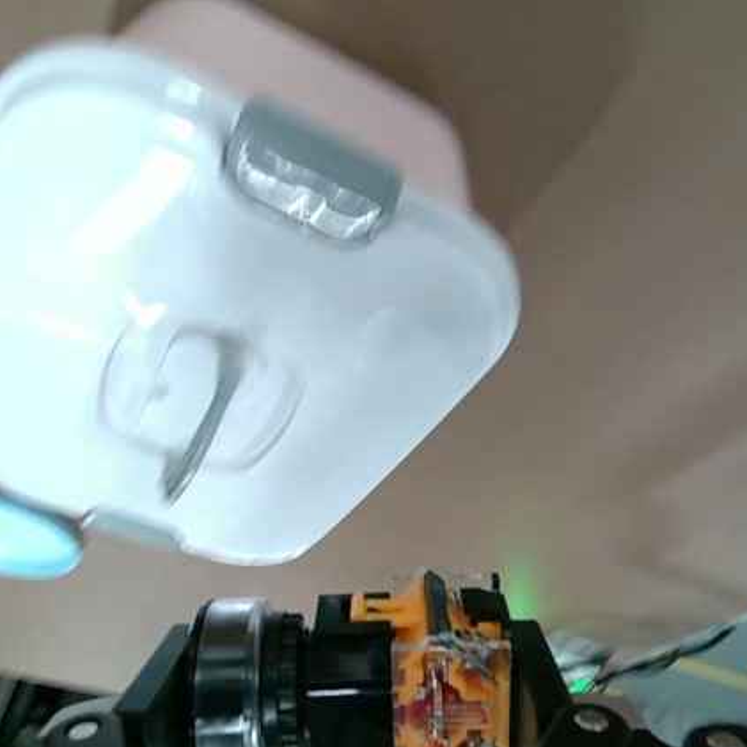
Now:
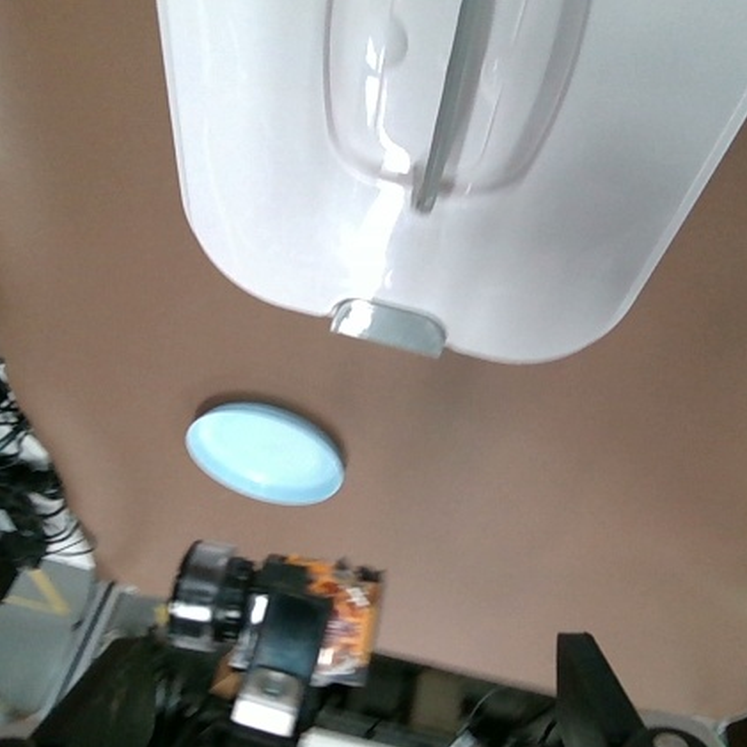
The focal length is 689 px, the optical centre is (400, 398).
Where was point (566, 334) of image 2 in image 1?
[277, 547]
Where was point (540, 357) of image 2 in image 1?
[256, 557]
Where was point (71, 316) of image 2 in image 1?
out of view
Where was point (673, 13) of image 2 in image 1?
[353, 414]
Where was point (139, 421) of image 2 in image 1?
out of view
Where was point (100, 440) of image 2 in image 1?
out of view
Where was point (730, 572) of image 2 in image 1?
hidden
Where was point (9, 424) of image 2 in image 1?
out of view
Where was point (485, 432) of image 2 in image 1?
hidden
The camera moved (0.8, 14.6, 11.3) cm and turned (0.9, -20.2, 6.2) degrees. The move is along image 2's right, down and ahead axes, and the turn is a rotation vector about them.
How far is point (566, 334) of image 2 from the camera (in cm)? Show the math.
In image 1: (277, 547)
Lens distortion: small
Without the rotation = (277, 547) rotated by (-0.9, 20.2, -6.2) degrees = (540, 558)
Parallax in y = 558 - 334 = 224 px
Pixels from centre = 558 - 398 = 160 px
Depth = (focal length * move down - pixels from centre * move ahead) / parallax = (689 * 14.6 - 160 * 11.3) / 224 = (10059.4 - 1808) / 224 = 8251.4 / 224 = 36.8 cm
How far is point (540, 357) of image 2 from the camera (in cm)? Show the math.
In image 1: (256, 557)
Lens distortion: small
Without the rotation = (256, 557) rotated by (-0.9, 20.2, -6.2) degrees = (520, 569)
Parallax in y = 569 - 357 = 212 px
Pixels from centre = 569 - 398 = 171 px
Depth = (focal length * move down - pixels from centre * move ahead) / parallax = (689 * 14.6 - 171 * 11.3) / 212 = (10059.4 - 1932.3) / 212 = 8127.1 / 212 = 38.3 cm
